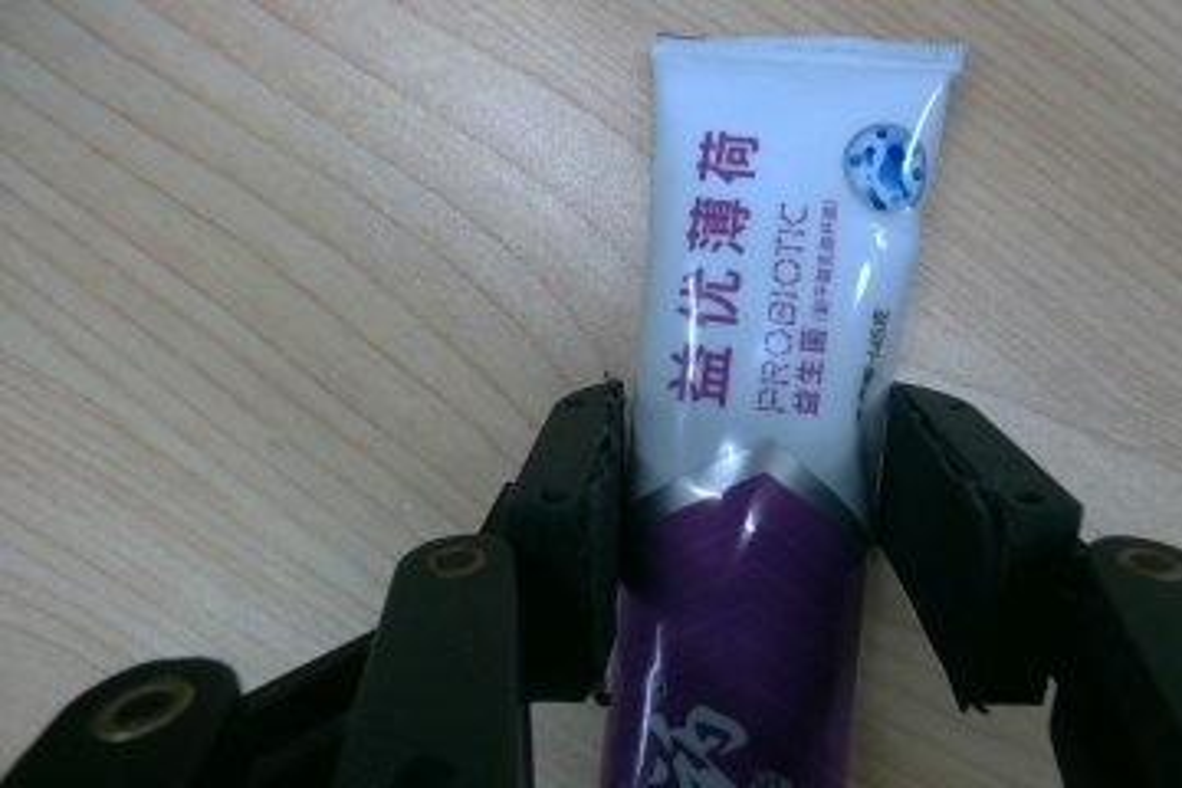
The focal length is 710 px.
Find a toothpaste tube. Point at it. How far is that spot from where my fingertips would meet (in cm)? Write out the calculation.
Where the fingertips would meet: at (750, 448), depth ~ 11.2 cm
Toothpaste tube: at (799, 119), depth ~ 10.0 cm
Forward = object depth - fingertip depth = 10.0 - 11.2 = -1.2 cm
Right of the fingertips ~ 0.6 cm
Down from the fingertips ~ -4.7 cm
Distance = sqrt(forward**2 + right**2 + down**2) = sqrt((-1.2)**2 + 0.6**2 + (-4.7)**2) = 4.9 cm
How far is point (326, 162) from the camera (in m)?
0.12
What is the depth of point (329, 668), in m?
0.07
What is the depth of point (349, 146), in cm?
11.6
